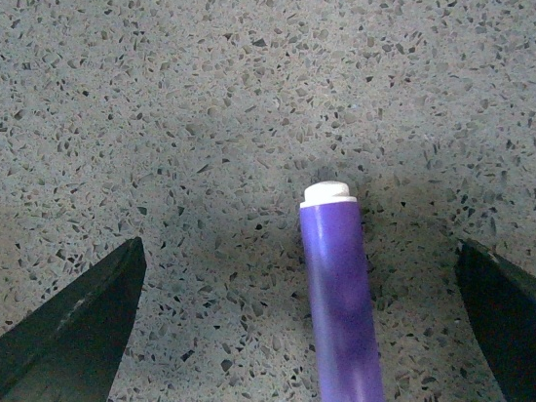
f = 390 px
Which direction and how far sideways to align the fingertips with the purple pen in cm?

right by 1.0 cm

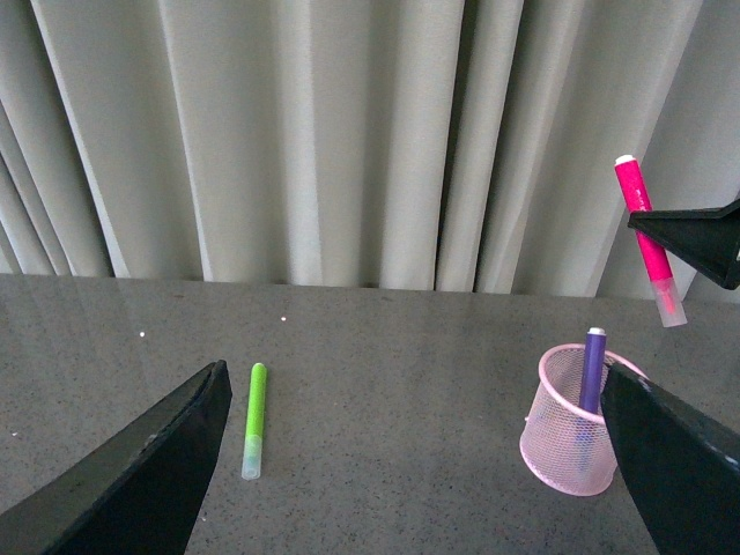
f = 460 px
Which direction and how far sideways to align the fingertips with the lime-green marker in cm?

left by 11.7 cm

